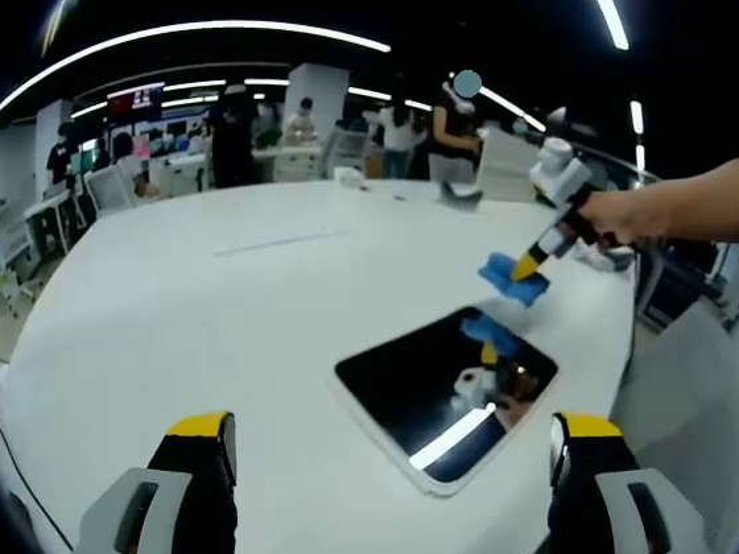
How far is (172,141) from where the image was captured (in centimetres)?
369.2

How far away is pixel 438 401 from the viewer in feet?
0.778

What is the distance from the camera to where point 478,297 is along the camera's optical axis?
0.425m

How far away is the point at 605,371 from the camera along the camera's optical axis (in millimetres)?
279

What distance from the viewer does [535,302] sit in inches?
16.89

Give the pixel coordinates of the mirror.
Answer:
(444,389)

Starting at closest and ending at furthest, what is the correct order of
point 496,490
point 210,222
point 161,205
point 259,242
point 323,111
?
point 496,490 → point 259,242 → point 210,222 → point 161,205 → point 323,111

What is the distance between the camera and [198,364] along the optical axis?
0.244 metres

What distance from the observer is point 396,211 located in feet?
2.717

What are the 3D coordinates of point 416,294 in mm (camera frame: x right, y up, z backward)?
(69, -26, -411)

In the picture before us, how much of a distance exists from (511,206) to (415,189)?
51.6 cm

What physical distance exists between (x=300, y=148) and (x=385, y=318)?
9.451 ft

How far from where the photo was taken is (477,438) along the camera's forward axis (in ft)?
0.658

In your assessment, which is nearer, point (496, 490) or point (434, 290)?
point (496, 490)

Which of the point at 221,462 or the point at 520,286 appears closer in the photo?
the point at 221,462

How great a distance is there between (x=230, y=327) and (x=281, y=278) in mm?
128

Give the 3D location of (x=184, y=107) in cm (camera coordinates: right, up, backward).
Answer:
(-336.0, 307.7, -350.3)

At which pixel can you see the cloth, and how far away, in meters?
[511,275], 0.350 meters

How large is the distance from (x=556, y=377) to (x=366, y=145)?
10.652 feet
